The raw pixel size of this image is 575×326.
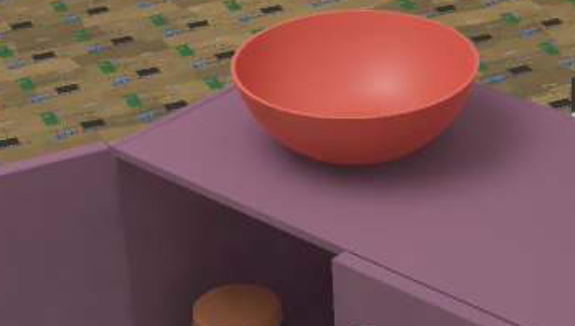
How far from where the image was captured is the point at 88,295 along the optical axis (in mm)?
1515

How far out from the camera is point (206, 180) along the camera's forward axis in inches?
55.61

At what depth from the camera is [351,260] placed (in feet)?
4.273

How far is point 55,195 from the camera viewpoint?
146.3cm

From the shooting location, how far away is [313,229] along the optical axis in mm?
1342

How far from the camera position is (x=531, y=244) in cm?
130.9

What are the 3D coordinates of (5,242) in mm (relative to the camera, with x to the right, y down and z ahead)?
(-215, 62, 1463)

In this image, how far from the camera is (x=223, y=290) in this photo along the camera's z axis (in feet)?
5.069

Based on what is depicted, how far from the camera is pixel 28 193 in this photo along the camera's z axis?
1.453 m

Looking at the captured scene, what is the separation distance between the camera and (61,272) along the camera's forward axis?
149.6cm
